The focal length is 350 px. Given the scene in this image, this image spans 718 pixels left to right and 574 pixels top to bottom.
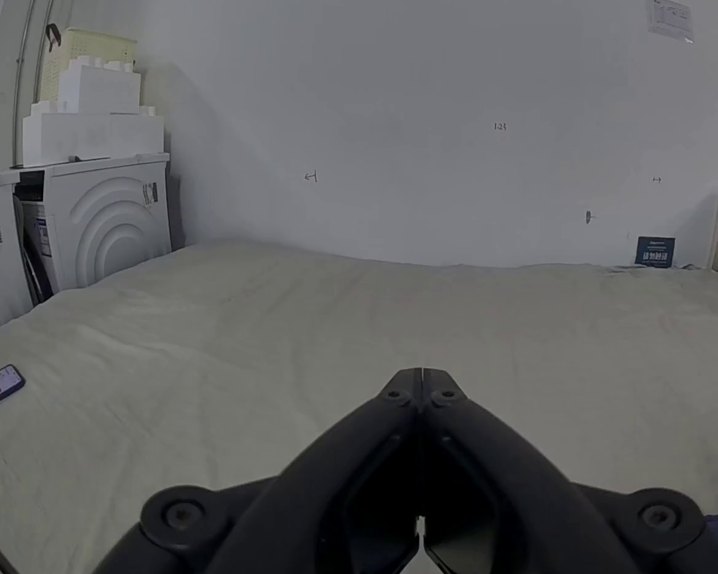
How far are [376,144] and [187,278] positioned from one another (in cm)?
73.1

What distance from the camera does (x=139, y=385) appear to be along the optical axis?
19.70 inches

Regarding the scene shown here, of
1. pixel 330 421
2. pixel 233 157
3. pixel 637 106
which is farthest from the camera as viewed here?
pixel 233 157

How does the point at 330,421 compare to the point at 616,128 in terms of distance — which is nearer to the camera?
the point at 330,421

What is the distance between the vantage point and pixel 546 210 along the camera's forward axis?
102.7cm

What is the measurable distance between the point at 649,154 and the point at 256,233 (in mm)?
1505

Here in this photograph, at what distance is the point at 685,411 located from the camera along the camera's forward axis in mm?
362

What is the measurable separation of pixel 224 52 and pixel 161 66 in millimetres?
372

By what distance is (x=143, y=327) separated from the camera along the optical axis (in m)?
0.659

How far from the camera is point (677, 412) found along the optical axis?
368 millimetres

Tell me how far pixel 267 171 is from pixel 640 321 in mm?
1276

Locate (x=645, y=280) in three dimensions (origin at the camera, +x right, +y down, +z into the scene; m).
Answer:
(0.872, 0.020, 0.825)

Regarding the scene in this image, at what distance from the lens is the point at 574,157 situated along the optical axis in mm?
936

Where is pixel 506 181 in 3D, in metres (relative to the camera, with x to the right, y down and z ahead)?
(0.482, -0.339, 1.028)

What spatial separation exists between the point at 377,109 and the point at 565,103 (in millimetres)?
639

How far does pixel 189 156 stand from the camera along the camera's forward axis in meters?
1.304

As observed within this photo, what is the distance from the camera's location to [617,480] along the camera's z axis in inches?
12.17

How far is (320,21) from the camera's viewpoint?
0.978 metres

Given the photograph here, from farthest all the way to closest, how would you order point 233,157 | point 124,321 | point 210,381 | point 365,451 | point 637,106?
point 233,157, point 637,106, point 124,321, point 210,381, point 365,451

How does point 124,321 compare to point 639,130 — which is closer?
point 124,321

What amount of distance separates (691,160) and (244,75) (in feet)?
5.719

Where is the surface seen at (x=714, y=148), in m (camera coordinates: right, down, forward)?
(1.322, -0.458, 0.744)

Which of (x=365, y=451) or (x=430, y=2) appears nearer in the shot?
(x=365, y=451)
